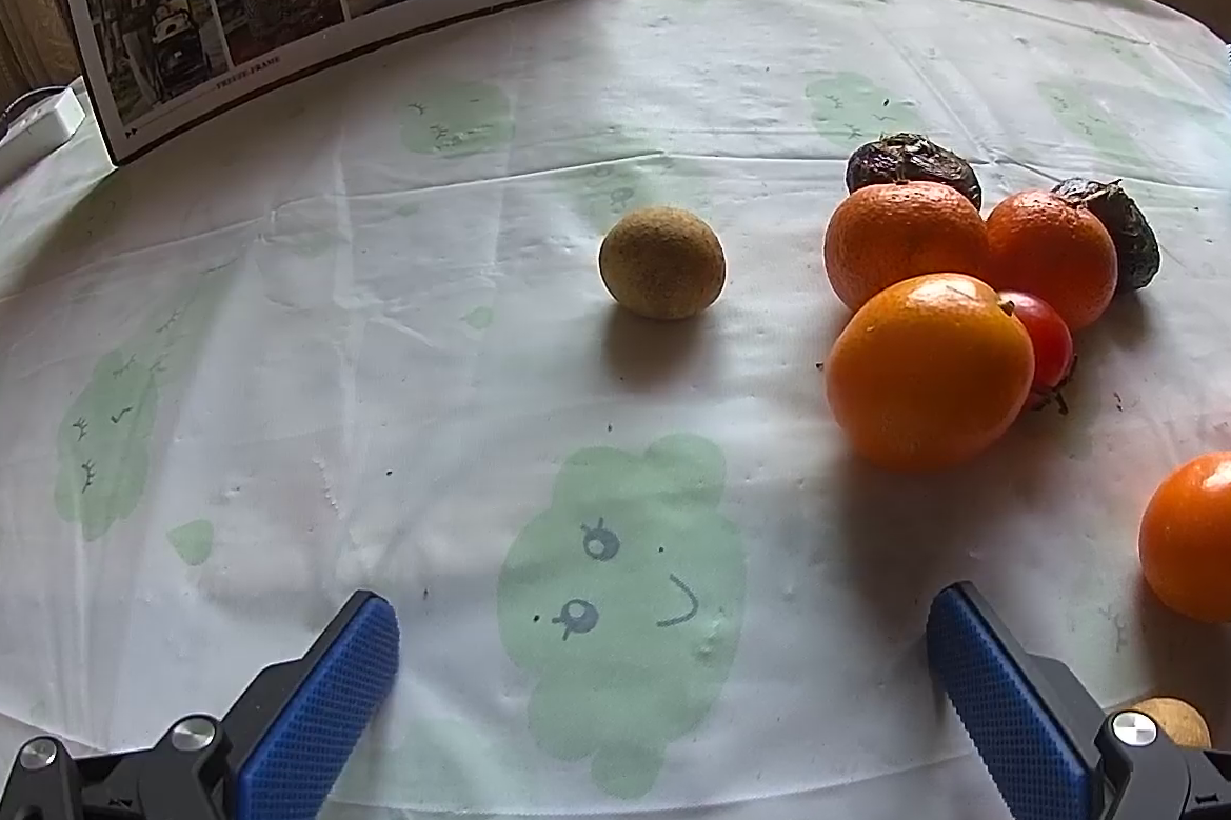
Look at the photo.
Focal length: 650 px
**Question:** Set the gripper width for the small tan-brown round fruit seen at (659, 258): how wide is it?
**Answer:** Roughly 28 millimetres

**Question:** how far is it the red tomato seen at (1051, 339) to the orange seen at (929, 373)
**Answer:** Roughly 43 millimetres

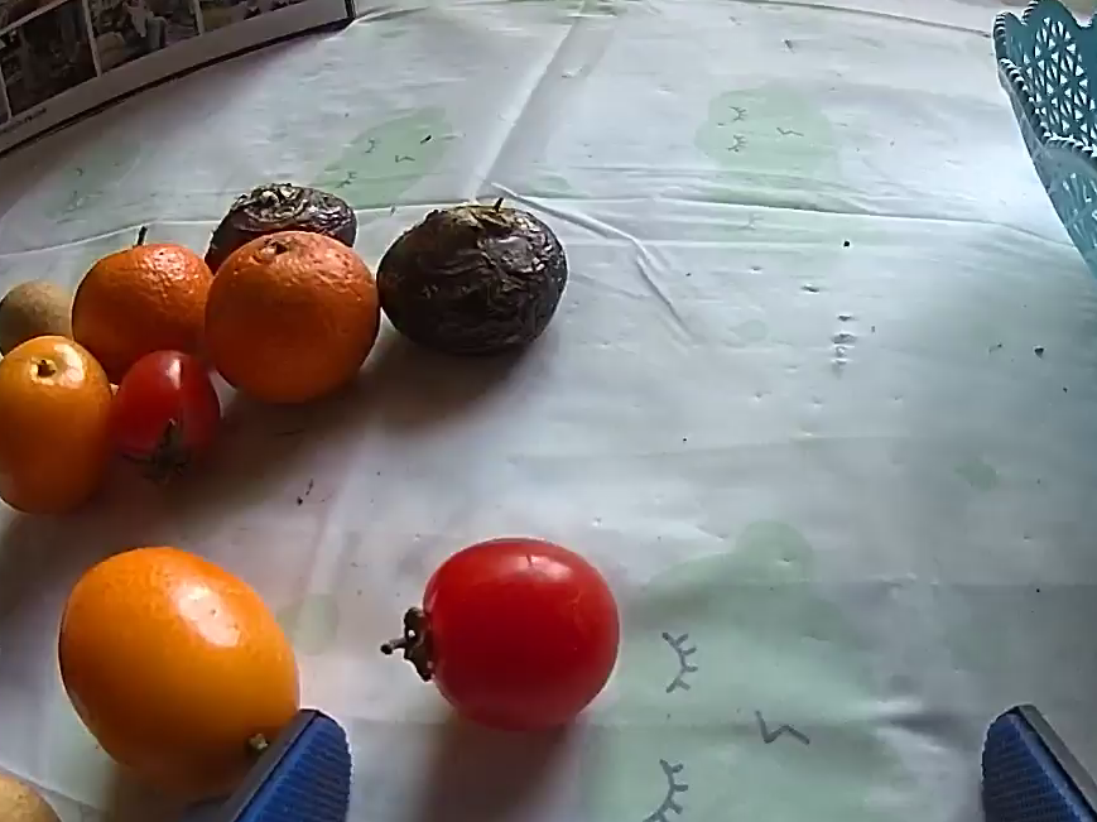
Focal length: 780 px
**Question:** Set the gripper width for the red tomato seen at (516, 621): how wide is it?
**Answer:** Roughly 28 millimetres

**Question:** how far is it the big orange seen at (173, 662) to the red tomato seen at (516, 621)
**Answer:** Roughly 48 millimetres

